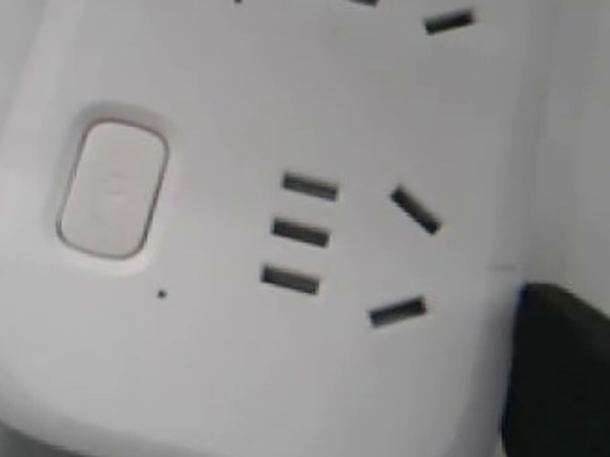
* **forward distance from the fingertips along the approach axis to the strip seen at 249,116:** 8 millimetres
